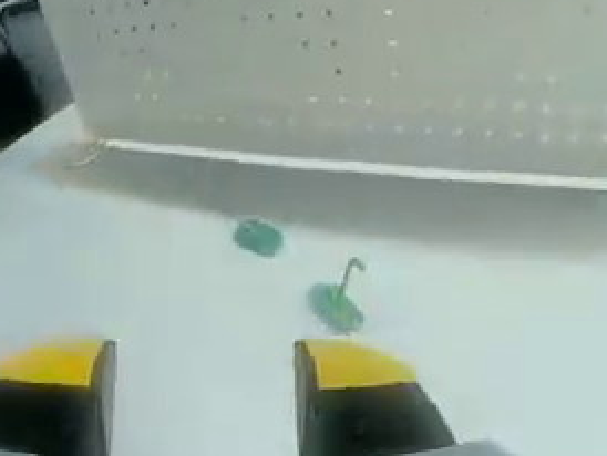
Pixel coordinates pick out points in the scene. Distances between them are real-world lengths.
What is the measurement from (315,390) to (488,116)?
31.3 centimetres

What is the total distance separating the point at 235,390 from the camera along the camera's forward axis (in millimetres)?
280

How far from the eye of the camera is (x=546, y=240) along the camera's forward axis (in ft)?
1.095

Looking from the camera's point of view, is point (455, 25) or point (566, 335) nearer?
point (566, 335)

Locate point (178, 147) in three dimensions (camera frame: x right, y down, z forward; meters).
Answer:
(-0.139, -0.089, 0.504)

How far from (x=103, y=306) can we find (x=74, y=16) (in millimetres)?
319

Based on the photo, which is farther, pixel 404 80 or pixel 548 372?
pixel 404 80

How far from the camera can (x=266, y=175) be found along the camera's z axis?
45.4 cm

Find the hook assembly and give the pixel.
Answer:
(337,299)

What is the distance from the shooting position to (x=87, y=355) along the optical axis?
92mm

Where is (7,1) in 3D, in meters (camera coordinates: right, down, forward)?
(-1.805, -1.360, 2.220)

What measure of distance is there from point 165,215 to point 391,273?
215mm

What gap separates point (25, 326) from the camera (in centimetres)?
32.7

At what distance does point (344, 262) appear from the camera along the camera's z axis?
1.164 ft

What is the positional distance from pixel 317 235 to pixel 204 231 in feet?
0.323

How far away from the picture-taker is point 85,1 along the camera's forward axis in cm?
40.9

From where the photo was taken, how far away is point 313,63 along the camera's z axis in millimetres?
376

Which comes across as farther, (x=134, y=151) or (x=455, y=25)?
(x=134, y=151)
